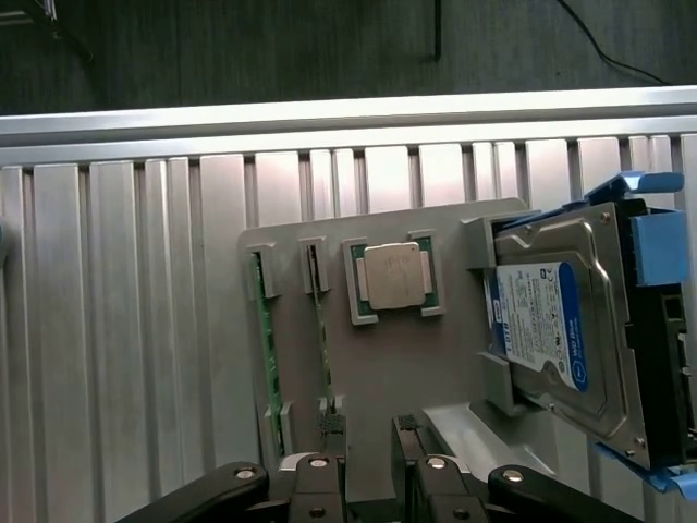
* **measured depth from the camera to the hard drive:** 181 mm
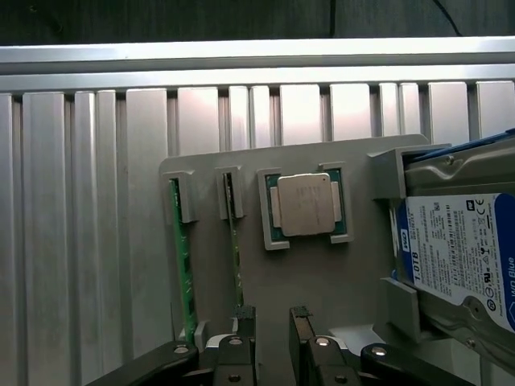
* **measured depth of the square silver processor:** 225 mm
